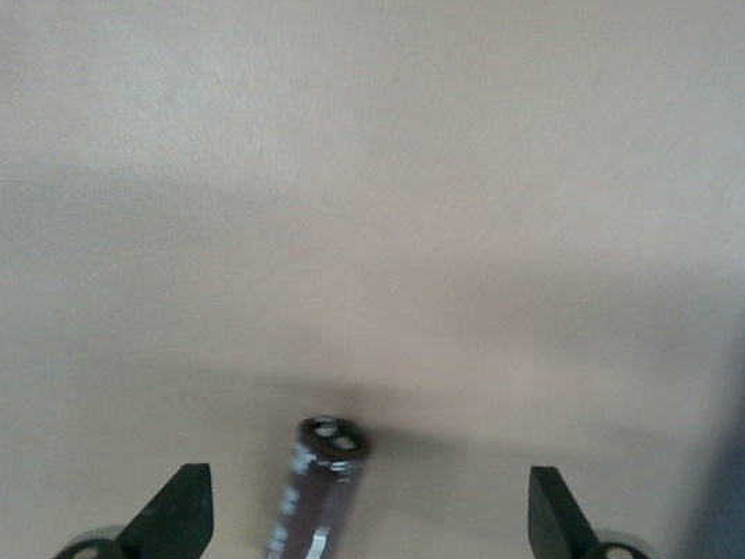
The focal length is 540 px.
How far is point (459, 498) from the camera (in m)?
0.22
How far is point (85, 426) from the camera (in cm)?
22.4
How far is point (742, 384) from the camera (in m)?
0.21
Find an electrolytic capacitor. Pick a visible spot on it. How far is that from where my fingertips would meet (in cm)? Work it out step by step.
Where the fingertips would meet: at (370, 495), depth ≈ 16.4 cm
Electrolytic capacitor: at (314, 505), depth ≈ 19.5 cm
Forward = object depth − fingertip depth = 19.5 − 16.4 = 3.1 cm
Right of the fingertips ≈ -2.2 cm
Down from the fingertips ≈ 1.6 cm
Total distance = √(forward² + right² + down²) = √(3.1² + (-2.2)² + 1.6²) = 4.1 cm
